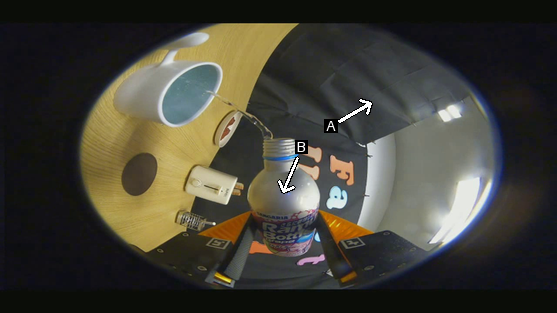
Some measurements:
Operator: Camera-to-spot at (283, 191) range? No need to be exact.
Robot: ~10 centimetres
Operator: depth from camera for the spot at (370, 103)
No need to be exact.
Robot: ~72 centimetres
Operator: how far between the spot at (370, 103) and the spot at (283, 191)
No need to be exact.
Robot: ~95 centimetres
